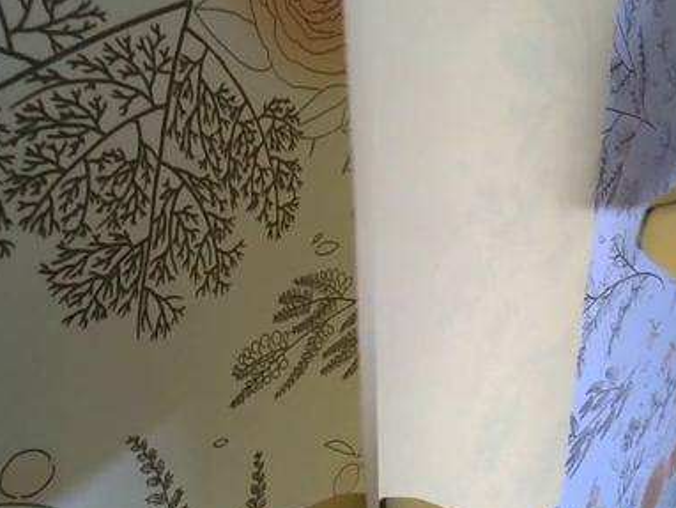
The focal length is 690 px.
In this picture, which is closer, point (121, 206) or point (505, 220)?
point (121, 206)

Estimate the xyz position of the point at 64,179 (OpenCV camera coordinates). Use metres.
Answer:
(-0.035, -0.009, 0.089)

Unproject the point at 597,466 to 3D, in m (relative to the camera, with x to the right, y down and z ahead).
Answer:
(0.110, 0.090, 0.283)

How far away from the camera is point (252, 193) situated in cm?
11.3

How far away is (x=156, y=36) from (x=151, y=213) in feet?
0.079

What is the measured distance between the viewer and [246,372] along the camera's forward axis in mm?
120

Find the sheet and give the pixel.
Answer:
[473,207]

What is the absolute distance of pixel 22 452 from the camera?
9.2 cm

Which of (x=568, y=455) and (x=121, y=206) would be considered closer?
(x=121, y=206)

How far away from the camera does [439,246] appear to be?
0.156 meters

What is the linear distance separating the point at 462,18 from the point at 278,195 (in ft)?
0.199

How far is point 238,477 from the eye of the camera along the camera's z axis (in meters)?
0.123

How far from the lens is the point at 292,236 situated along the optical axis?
12.1 centimetres

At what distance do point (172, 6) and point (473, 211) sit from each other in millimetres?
91

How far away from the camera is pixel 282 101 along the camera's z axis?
0.114 m

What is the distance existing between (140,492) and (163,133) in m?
0.055

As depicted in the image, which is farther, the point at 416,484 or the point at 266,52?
the point at 416,484

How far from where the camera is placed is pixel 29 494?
9.3 cm
